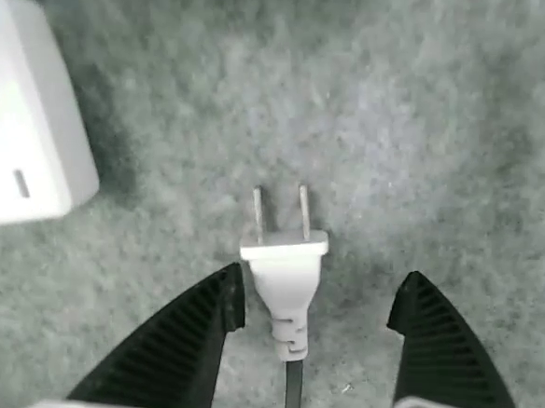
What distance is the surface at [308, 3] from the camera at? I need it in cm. 10.9 centimetres
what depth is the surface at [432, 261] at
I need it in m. 0.140 metres
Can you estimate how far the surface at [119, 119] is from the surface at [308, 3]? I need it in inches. 2.3 inches
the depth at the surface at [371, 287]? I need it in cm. 14.2 centimetres
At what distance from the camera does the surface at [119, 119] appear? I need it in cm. 11.8 centimetres
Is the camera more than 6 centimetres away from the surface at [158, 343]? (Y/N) Y
